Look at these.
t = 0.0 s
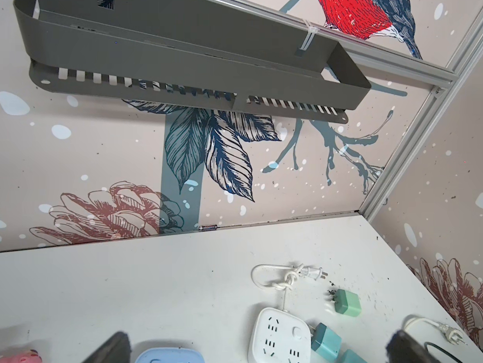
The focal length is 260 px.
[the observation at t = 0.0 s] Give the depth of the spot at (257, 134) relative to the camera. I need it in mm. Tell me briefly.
About 565 millimetres.

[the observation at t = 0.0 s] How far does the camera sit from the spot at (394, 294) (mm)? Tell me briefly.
597 millimetres from the camera.

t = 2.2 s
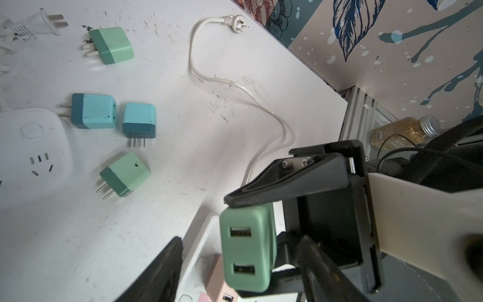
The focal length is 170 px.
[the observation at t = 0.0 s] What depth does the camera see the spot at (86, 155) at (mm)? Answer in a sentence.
It's roughly 462 millimetres from the lens.

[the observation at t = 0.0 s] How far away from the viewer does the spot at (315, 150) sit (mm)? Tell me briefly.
About 651 millimetres from the camera.

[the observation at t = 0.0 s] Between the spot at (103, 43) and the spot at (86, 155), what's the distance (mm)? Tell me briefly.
Just about 276 millimetres.

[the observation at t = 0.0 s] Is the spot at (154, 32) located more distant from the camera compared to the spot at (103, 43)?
yes

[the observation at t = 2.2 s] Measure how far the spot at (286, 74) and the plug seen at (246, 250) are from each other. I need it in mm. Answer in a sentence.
My estimate is 398 millimetres.

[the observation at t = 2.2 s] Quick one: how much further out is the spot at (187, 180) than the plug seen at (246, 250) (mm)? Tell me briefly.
Looks like 184 millimetres.

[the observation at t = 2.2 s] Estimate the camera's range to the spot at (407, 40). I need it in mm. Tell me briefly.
Depth: 358 millimetres.

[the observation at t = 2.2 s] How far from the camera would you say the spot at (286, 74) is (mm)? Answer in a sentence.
I'd estimate 408 millimetres.

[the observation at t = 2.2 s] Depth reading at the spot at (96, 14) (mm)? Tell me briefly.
About 285 millimetres.

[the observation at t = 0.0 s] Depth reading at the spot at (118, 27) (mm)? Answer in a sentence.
The spot at (118, 27) sits about 346 millimetres away.

